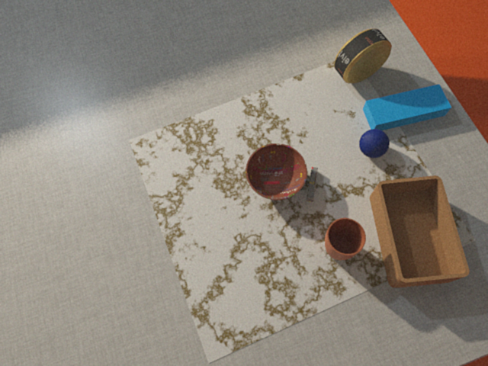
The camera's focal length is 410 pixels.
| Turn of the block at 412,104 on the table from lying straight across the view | 13° |
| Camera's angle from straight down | 23° |
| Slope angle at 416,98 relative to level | 0° |
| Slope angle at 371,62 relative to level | 90° |
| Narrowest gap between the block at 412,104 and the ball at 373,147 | 0.009 meters |
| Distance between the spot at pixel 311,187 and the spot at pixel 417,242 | 0.161 meters |
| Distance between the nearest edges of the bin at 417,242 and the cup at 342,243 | 0.033 meters |
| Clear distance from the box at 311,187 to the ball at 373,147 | 0.068 meters |
